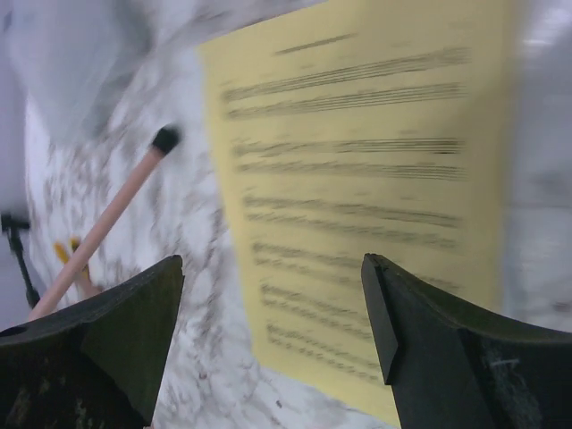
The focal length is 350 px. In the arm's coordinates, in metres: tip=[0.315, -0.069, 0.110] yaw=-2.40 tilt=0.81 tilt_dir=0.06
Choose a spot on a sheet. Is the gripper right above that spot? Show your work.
Sheet: pixel (358, 118)
Going straight down, the gripper lands at: (377, 200)
Gap right in the image ≈ -0.015 m
Gap up in the image ≈ 0.049 m
Image right, in the arm's axes = (cos(yaw), sin(yaw)) = (cos(-2.40), sin(-2.40)) = (-0.737, -0.675)
Image up, in the arm's axes = (-sin(yaw), cos(yaw)) = (0.675, -0.737)
Move = gap right × image right + gap up × image up = -0.015 × (-0.737, -0.675) + 0.049 × (0.675, -0.737) = (0.044, -0.026) m
Goal = tip + move = (0.315, -0.069) + (0.044, -0.026) = (0.359, -0.095) m
Length of the move = √(0.044² + (-0.026)²) = 0.051 m
Lined up (within 0.02 m)? 0.051 ≥ 0.02, so no
